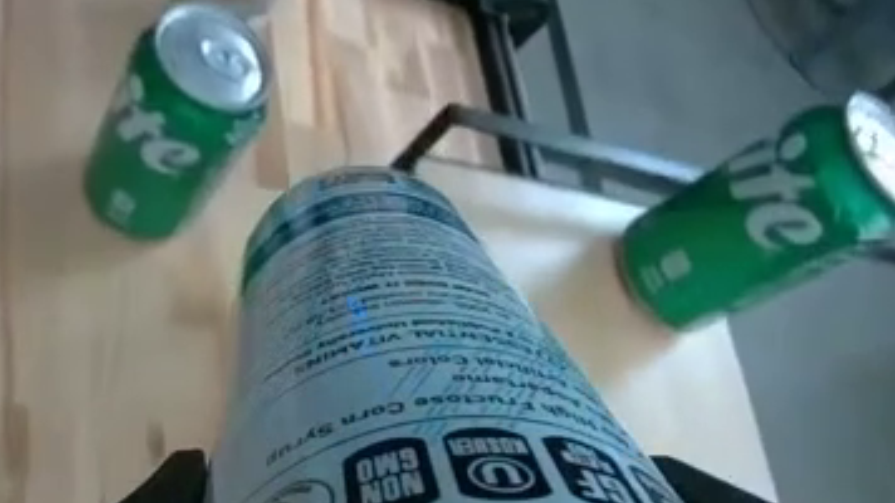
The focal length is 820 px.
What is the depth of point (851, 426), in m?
2.327
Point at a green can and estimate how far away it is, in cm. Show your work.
Location: (820, 189)
Edge pixels: (742, 154), (804, 278)
Apparent size = √((804 - 742)² + (278 - 154)²) = 139 px
Actual size ≈ 5.9 cm
Depth = focal length × actual size / apparent size = 820 × 5.9 / 139 = 34.8 cm
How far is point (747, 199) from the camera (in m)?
0.346
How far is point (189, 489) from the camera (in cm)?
9.3
